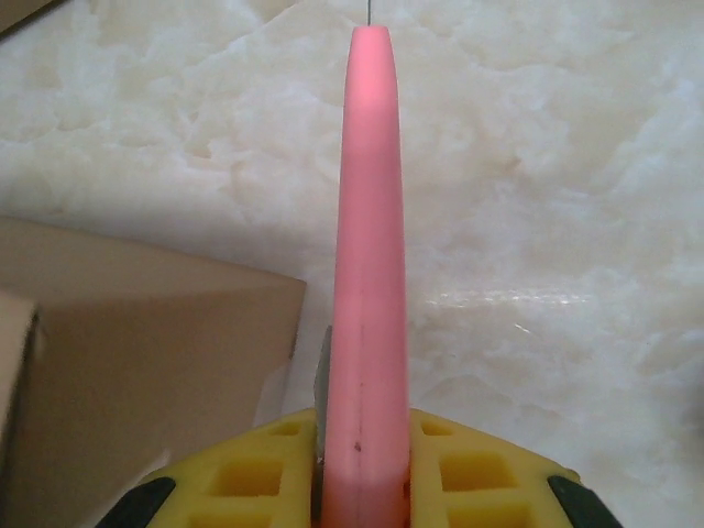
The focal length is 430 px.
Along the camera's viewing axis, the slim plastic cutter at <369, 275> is 0.072 metres out.
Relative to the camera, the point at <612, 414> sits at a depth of 0.202 metres.
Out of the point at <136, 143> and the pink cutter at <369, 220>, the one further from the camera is the point at <136, 143>.
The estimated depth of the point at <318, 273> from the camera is 0.217 metres.
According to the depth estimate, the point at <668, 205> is 0.200 metres from the camera.
